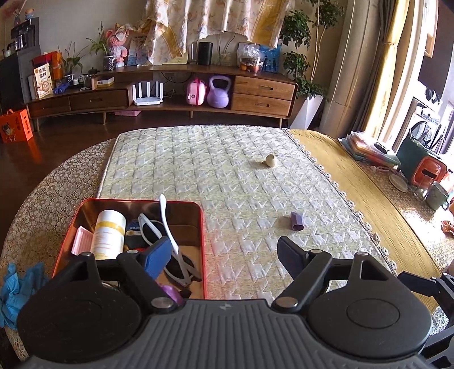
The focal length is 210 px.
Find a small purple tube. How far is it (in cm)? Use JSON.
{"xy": [297, 221], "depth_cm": 35.2}
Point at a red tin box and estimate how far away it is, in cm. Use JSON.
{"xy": [184, 217], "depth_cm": 31.2}
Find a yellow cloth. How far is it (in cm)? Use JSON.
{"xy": [355, 199], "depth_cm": 44.7}
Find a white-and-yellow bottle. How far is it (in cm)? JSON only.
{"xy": [109, 236], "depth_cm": 24.5}
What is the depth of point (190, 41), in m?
1.41
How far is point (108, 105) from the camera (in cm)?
148.8
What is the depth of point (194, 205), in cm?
29.3
